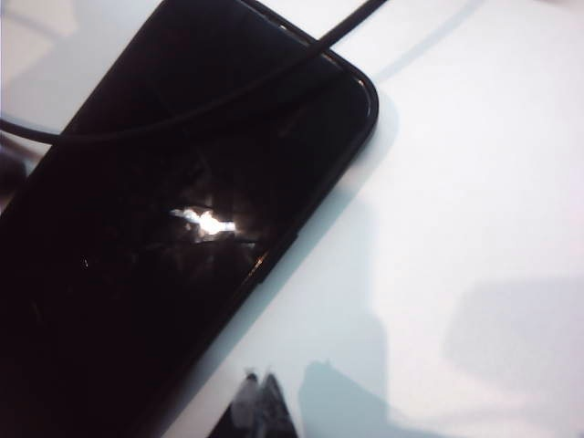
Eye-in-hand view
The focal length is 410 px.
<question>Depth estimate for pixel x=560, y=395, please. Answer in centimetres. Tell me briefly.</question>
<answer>In this image, the depth of pixel x=560, y=395 is roughly 11.2 centimetres.</answer>
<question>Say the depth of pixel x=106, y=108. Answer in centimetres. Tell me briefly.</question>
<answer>Pixel x=106, y=108 sits 14.4 centimetres from the camera.</answer>
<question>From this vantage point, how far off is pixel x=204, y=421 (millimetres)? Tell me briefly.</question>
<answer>Seen from the camera, pixel x=204, y=421 lies at a depth of 128 millimetres.</answer>
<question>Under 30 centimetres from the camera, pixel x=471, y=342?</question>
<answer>yes</answer>
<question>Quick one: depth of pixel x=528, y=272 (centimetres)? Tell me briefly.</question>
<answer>The z-distance from the camera to pixel x=528, y=272 is 11.7 centimetres.</answer>
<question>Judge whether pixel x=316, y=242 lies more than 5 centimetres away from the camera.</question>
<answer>yes</answer>
